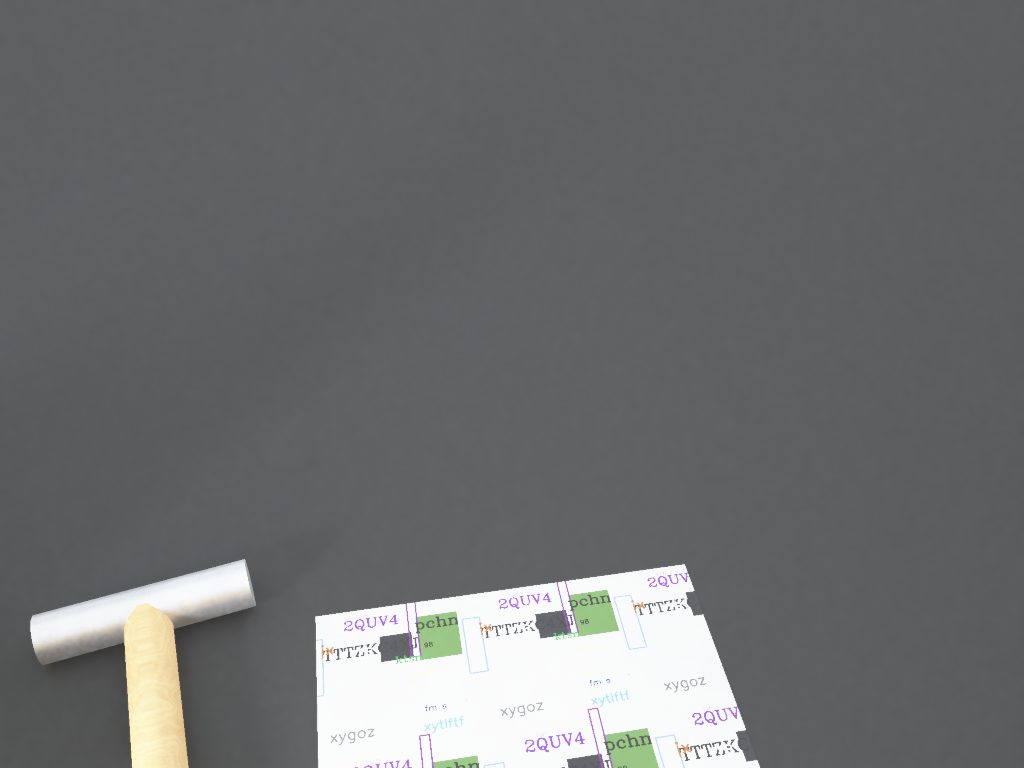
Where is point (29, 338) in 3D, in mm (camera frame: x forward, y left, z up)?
(730, 357, 34)

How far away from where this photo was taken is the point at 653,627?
535mm

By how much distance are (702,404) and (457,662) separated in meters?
0.254

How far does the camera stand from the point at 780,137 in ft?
3.117

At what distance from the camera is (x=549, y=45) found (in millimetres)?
1119

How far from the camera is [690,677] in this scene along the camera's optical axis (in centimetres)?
51.2

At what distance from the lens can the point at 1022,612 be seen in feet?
1.772

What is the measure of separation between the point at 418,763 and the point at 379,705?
3.8 centimetres

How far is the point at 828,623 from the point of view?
536 millimetres

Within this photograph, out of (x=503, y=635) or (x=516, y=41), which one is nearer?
(x=503, y=635)

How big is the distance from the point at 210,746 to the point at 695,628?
0.843 feet

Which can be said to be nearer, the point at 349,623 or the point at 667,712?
the point at 667,712

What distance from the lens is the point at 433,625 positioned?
0.538m

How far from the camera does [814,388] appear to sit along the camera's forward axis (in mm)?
679

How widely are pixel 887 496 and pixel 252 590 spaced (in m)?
0.381

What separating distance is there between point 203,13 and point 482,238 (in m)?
0.613

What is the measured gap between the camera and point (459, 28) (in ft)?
3.803

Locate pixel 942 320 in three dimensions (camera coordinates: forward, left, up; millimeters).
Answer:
(734, -320, 47)

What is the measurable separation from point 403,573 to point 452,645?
0.057 meters

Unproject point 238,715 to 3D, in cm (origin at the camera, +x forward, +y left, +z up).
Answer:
(49.9, 13.8, -16.8)

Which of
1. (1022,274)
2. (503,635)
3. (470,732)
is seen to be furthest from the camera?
(1022,274)

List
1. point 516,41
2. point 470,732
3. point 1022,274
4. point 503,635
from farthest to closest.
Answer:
1. point 516,41
2. point 1022,274
3. point 503,635
4. point 470,732

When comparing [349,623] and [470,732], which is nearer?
[470,732]
